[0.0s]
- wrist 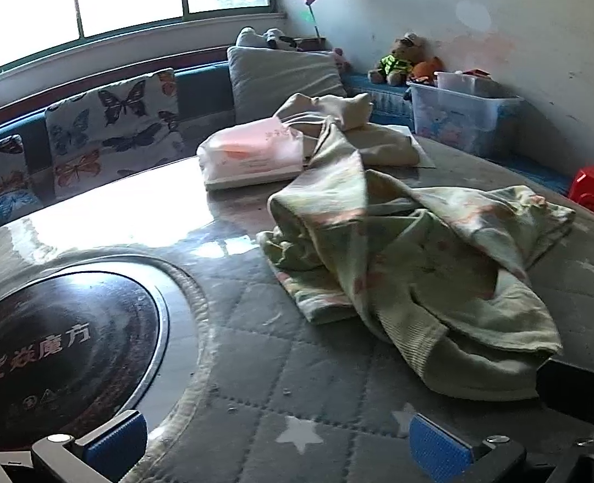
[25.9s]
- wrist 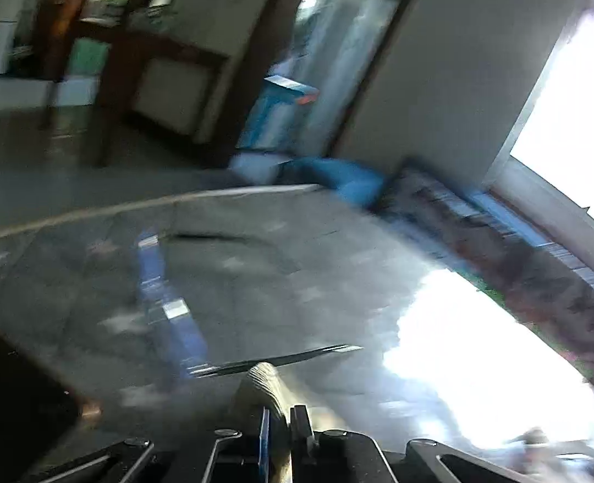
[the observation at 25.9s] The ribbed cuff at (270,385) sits 0.165 m from the camera.
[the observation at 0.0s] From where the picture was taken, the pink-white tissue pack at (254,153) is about 0.489 m away.
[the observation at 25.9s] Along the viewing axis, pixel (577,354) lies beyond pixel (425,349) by 1.106 m.
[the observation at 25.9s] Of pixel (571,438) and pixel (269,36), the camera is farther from pixel (269,36).
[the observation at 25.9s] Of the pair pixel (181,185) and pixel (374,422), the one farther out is pixel (181,185).
